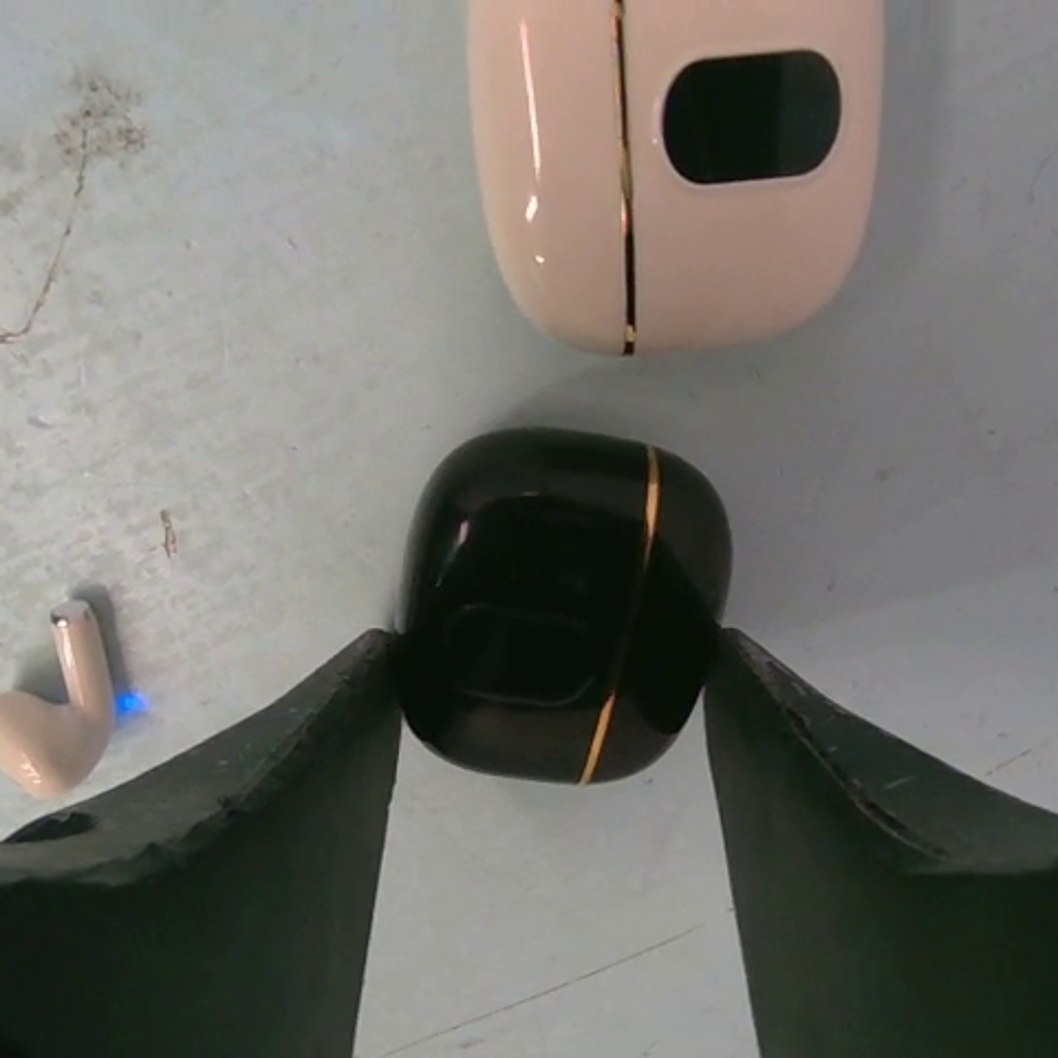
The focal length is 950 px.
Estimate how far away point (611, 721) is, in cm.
13.3
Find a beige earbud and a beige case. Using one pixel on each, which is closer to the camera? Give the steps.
Beige earbud: pixel (47, 739), depth ≈ 14.3 cm
Beige case: pixel (657, 263), depth ≈ 10.4 cm
Depths: 10.4 < 14.3
Answer: beige case
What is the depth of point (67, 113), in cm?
11.4
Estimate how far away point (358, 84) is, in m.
0.114
